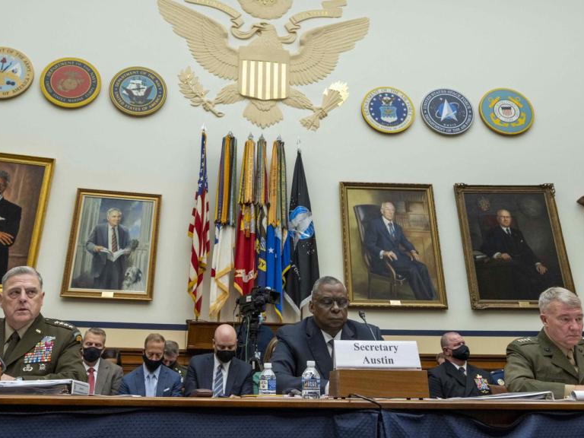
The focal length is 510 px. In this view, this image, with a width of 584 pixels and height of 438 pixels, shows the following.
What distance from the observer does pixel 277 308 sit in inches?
240

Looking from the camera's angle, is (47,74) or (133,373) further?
(47,74)

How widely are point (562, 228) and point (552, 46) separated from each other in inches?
117

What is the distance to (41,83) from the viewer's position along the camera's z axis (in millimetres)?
6421

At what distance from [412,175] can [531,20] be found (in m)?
3.41

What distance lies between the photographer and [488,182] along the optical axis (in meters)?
6.98

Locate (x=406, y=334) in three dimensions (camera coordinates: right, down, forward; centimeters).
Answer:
(135, 136, 612)

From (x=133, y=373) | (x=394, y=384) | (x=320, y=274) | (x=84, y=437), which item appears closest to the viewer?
(x=84, y=437)

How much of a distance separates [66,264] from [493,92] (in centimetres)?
619

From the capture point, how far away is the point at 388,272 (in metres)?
6.36

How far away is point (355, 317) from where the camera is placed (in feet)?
20.0

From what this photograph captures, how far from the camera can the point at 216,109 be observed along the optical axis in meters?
6.86

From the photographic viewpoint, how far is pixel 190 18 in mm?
7237

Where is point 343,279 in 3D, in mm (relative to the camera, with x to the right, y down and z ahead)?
(621, 736, 6263)

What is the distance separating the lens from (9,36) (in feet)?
21.6

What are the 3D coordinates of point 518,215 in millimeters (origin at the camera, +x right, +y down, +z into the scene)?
(2923, -44, 6762)

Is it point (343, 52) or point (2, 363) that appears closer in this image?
point (2, 363)

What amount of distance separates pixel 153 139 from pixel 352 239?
285 cm

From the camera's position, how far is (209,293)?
6.11 meters

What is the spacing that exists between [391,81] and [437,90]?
668mm

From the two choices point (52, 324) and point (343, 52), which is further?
point (343, 52)

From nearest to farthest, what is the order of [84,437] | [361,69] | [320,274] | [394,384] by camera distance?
[84,437], [394,384], [320,274], [361,69]

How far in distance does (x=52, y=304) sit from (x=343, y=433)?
4.70m
